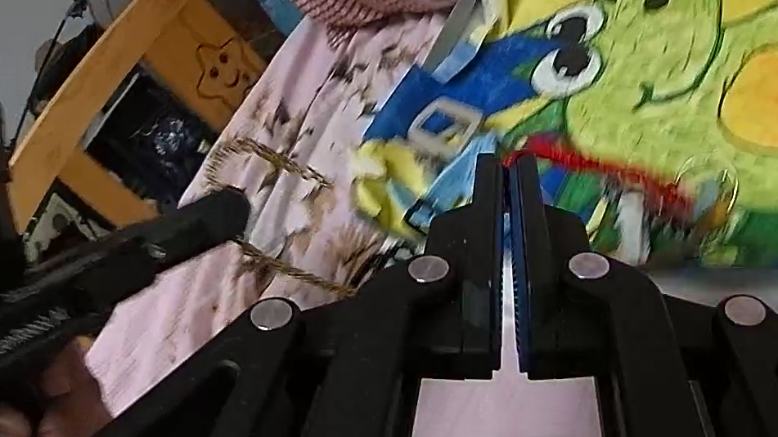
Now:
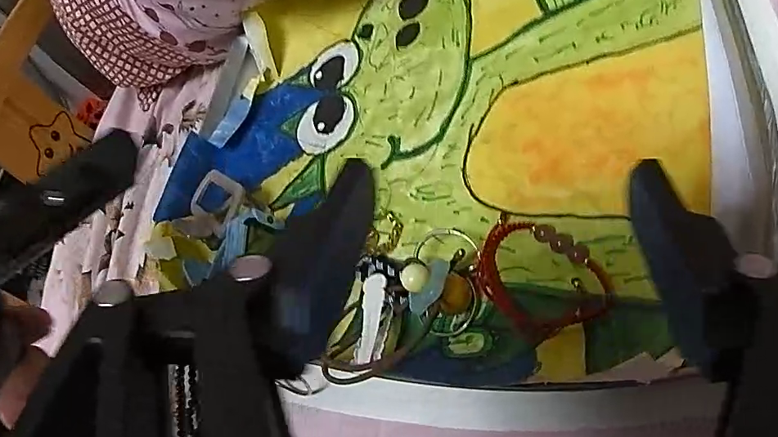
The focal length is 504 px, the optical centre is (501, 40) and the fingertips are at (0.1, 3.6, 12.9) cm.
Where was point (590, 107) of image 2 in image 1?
out of view
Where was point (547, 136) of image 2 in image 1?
out of view
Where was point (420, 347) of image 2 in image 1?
[675, 259]
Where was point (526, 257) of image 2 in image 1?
[776, 185]
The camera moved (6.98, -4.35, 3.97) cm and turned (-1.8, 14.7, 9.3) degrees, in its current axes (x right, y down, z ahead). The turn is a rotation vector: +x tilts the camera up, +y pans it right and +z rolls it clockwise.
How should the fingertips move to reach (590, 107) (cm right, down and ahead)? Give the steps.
Match in image 1: out of view, so can't triangulate
Estimated depth ~ 21.4 cm
Right of the camera = (x - centre x) * depth / focal length = (590 - 501) * 21.4 / 504 = 3.8 cm
Down from the camera = (y - centre y) * depth / focal length = (107 - 40) * 21.4 / 504 = 2.8 cm
From the fingertips = (right, down, depth) - fingertips = (3.8, 2.8, 21.4) - (0.1, 3.6, 12.9) = (3.7, -0.8, 8.5) cm
Would closing now pinch that exact spot? no
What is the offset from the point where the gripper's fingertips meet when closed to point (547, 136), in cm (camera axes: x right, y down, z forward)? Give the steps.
Match in image 1: out of view, so can't triangulate
Estimated depth ~ 21.6 cm
Right of the camera = (x - centre x) * depth / focal length = (547 - 501) * 21.6 / 504 = 2.0 cm
Down from the camera = (y - centre y) * depth / focal length = (136 - 40) * 21.6 / 504 = 4.1 cm
From the fingertips = (right, down, depth) - fingertips = (2.0, 4.1, 21.6) - (0.1, 3.6, 12.9) = (1.9, 0.5, 8.7) cm
Would closing now pinch that exact spot? no
